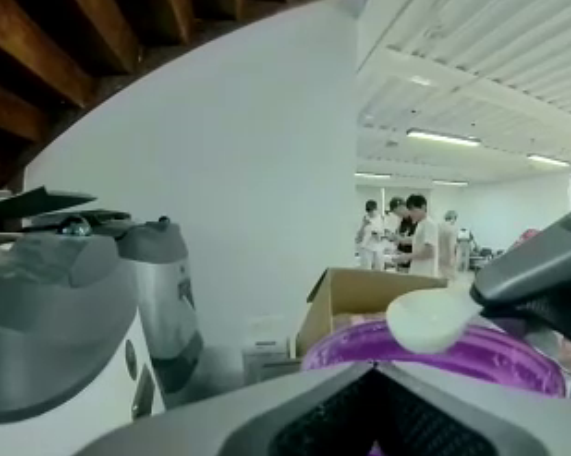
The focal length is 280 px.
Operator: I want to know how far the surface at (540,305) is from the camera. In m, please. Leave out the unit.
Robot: 0.11
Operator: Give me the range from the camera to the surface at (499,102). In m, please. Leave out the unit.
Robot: 2.11
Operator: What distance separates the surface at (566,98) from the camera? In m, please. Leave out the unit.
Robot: 1.84
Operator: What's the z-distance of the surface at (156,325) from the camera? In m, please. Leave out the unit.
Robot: 0.83
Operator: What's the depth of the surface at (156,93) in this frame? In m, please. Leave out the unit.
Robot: 1.26
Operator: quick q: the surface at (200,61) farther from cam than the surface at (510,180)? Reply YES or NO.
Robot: NO.
